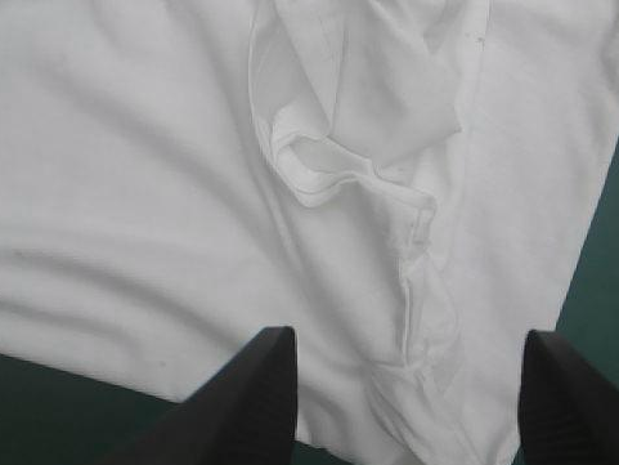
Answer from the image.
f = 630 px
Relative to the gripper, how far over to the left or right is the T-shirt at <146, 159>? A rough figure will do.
12 cm to the left

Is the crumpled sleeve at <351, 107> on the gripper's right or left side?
left

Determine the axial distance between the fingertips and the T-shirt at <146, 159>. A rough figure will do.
roughly 18 cm

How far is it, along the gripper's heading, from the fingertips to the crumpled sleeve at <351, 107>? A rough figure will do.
roughly 19 cm

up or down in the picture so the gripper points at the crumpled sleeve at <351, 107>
up

